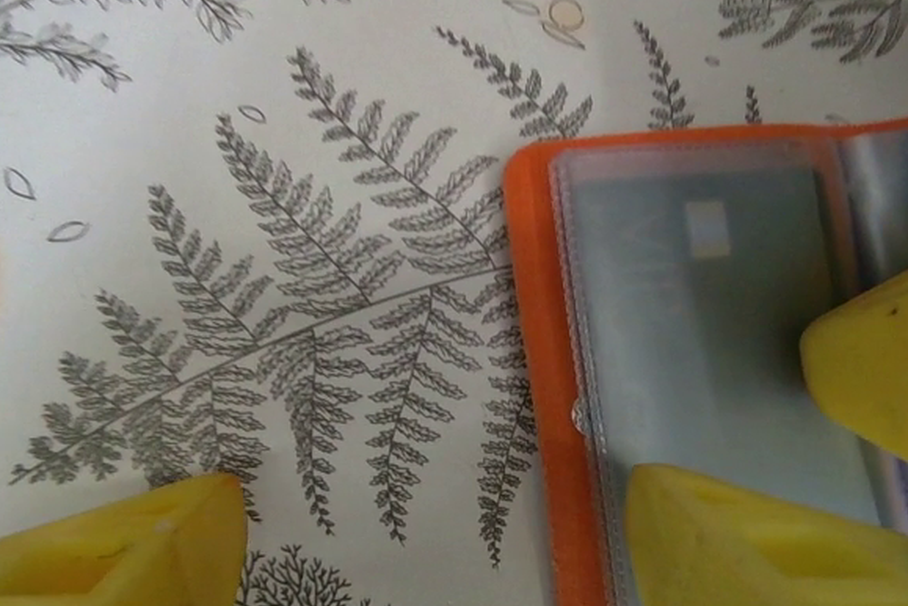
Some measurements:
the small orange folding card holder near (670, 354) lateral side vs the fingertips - right
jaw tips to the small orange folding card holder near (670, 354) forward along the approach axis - 2.5 centimeters
